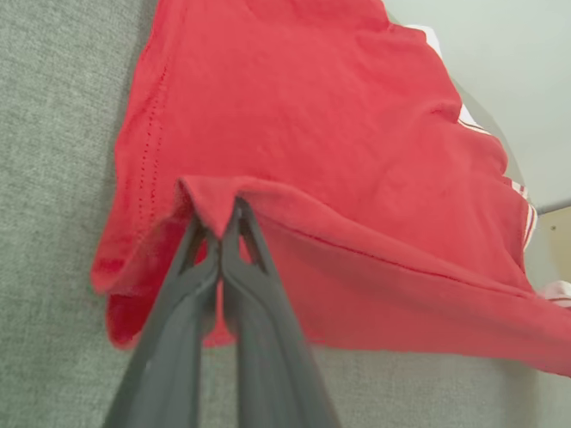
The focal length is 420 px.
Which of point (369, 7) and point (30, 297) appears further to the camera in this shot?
point (369, 7)

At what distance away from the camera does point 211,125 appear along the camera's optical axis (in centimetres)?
18.3

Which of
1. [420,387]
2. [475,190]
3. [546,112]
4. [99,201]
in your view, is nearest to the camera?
[99,201]

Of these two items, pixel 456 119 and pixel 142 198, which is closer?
pixel 142 198

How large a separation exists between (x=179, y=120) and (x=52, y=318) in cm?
9.3

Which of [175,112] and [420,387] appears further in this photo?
[420,387]

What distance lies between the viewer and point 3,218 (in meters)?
0.11

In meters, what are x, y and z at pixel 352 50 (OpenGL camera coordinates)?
(0.045, 0.112, -0.294)

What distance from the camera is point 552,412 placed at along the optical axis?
445mm

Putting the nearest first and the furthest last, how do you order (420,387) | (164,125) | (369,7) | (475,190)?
(164,125) → (420,387) → (369,7) → (475,190)

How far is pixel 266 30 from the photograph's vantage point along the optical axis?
0.757 ft

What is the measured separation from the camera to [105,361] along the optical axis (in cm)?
12.5

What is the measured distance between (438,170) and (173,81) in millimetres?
230

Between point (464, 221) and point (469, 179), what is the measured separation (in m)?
0.05

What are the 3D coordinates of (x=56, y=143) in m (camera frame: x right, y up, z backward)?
(-0.074, 0.023, -0.125)

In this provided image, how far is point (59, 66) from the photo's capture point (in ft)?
0.43

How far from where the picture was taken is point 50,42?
0.429 ft

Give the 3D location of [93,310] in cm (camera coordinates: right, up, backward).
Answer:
(-6.0, -3.1, -12.5)

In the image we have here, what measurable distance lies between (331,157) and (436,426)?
17.4cm

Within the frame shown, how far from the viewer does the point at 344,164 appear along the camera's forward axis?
0.824 ft

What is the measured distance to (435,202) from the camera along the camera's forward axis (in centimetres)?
31.8

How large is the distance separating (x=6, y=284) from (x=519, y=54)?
89.1 cm

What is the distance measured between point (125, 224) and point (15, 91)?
0.06 meters
